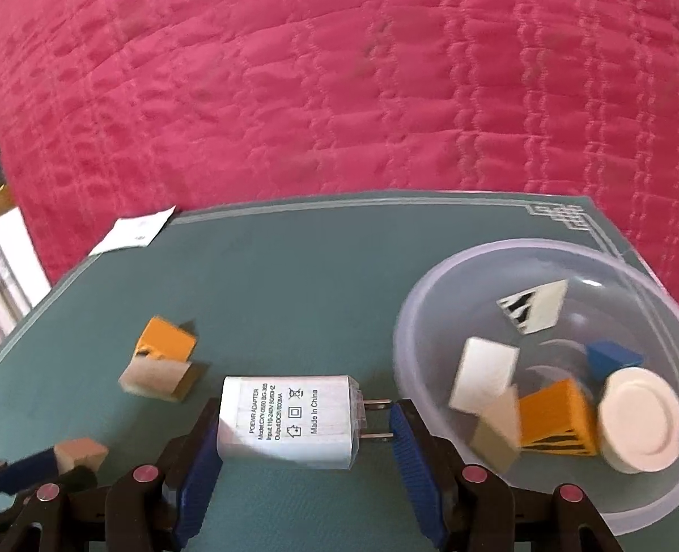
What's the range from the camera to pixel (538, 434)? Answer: About 13.8 centimetres
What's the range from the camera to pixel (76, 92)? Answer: About 44.6 centimetres
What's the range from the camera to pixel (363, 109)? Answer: About 42.8 centimetres
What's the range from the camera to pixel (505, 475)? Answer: About 13.9 centimetres
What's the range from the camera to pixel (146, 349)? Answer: About 22.8 centimetres
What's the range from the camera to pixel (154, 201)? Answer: About 54.0 centimetres
